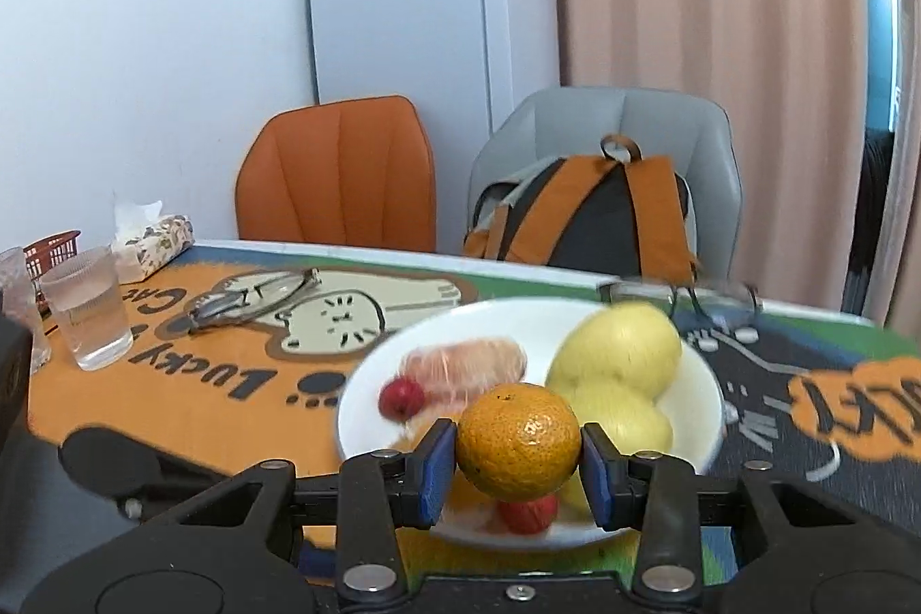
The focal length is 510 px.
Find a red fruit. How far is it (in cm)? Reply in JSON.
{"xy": [534, 516], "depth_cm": 19.5}
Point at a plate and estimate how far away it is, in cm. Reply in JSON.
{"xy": [538, 322], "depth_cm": 34.2}
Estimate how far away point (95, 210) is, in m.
0.68
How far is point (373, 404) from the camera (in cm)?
27.5
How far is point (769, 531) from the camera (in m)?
0.06
